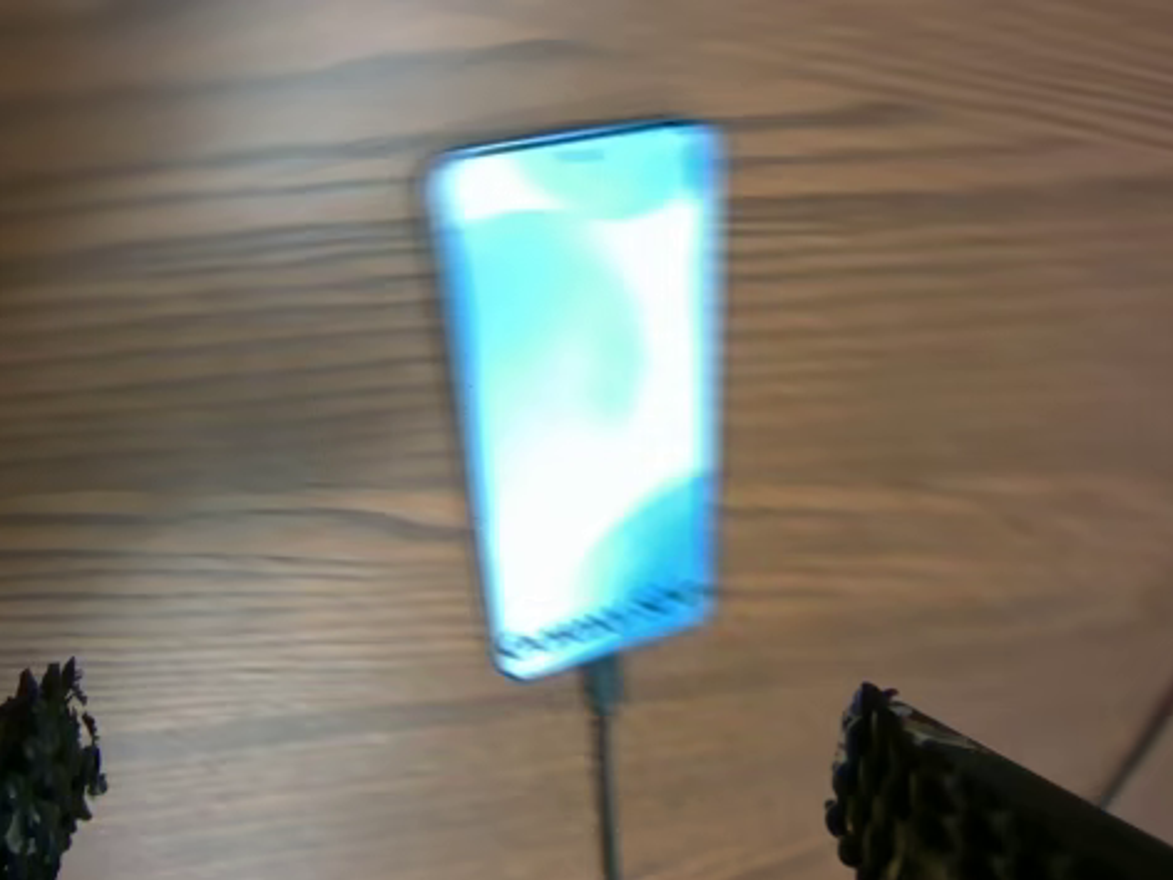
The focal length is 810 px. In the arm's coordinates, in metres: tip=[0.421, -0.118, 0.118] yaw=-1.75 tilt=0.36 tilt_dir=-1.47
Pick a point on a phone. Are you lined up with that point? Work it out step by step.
Phone: pixel (572, 212)
Going straight down, the gripper lands at: (297, 415)
Offset right in the picture ≈ 0.070 m
Offset up in the picture ≈ 0.049 m
Picture right, in the arm's axes = (cos(yaw), sin(yaw)) = (cos(-1.75), sin(-1.75)) = (-0.178, -0.984)
Picture up, in the arm's axes = (-sin(yaw), cos(yaw)) = (0.984, -0.178)
Move = offset right * picture right + offset up * picture up = 0.070 * (-0.178, -0.984) + 0.049 * (0.984, -0.178) = (0.036, -0.078) m
New position = tip + move = (0.421, -0.118) + (0.036, -0.078) = (0.457, -0.196) m
Distance to move = sqrt(0.036^2 + (-0.078)^2) = 0.086 m
Lined up (within 0.02 m)? 0.086 >= 0.02, so no
